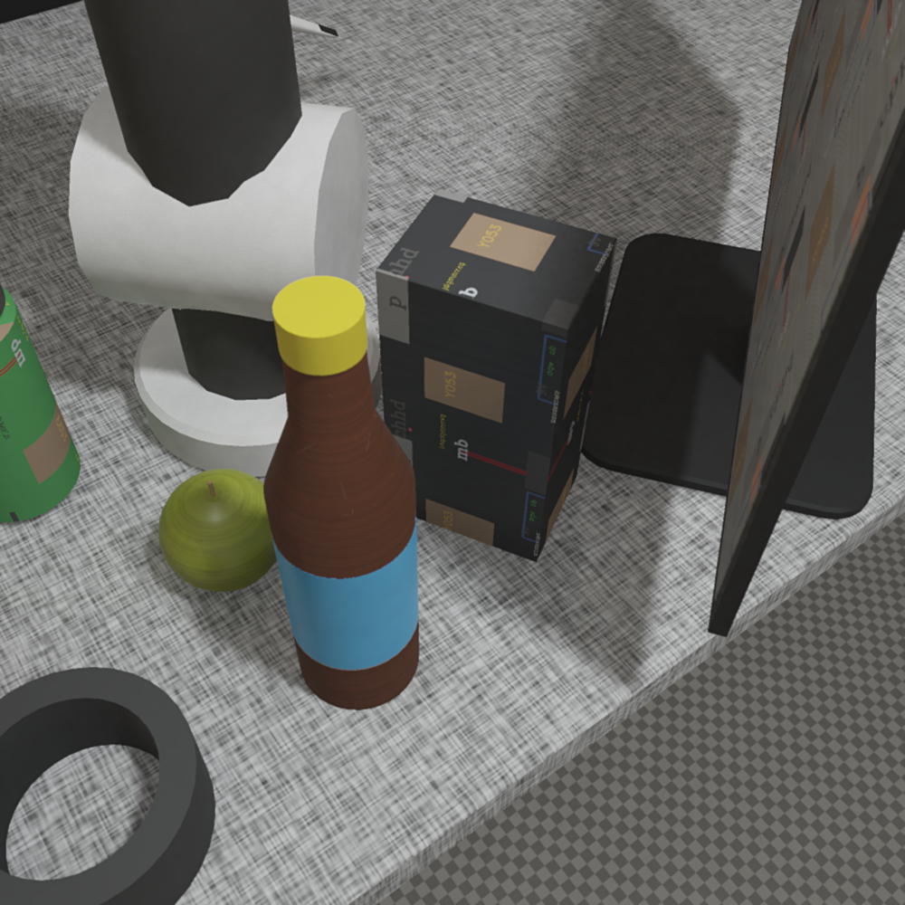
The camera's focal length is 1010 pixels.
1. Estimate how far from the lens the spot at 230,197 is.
approx. 463 millimetres
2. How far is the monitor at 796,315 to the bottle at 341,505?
approx. 179 millimetres
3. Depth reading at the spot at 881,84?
approx. 295 millimetres
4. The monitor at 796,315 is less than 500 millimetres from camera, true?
yes
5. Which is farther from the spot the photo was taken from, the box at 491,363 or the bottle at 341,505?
the box
